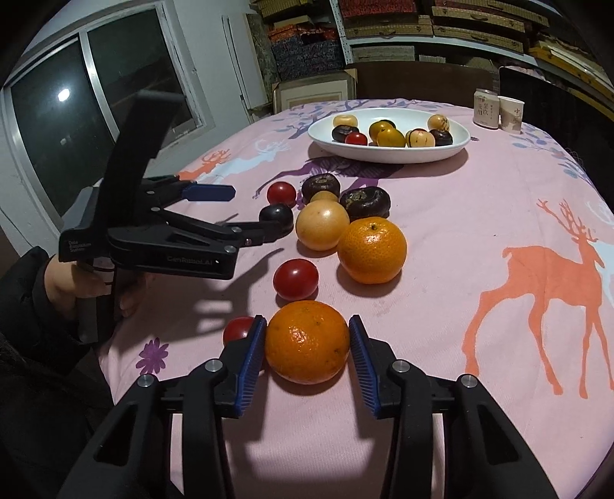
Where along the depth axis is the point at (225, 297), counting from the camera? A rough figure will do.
About 0.18m
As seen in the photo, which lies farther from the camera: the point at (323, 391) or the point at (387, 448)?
The point at (323, 391)
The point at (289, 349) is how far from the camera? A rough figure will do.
About 0.10m
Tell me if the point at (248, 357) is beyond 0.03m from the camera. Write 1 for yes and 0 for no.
1
